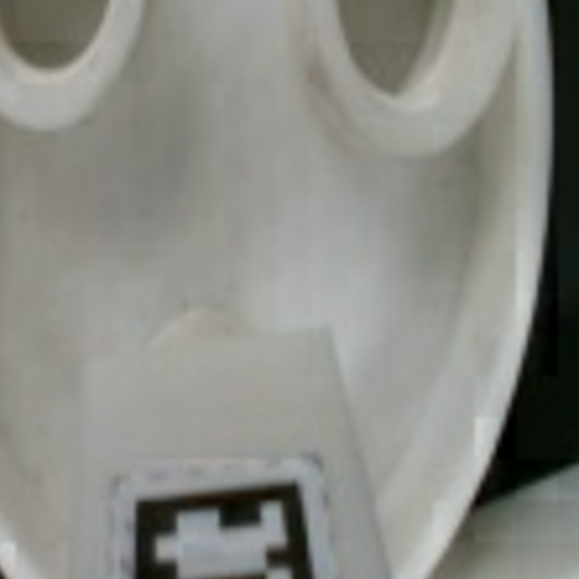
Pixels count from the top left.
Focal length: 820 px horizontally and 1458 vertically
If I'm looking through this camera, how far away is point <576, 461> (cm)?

16.9

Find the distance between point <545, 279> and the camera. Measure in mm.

166

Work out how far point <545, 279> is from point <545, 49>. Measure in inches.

1.5

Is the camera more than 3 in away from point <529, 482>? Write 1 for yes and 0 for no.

1

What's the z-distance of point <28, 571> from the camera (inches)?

4.8

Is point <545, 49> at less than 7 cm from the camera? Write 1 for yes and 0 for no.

0

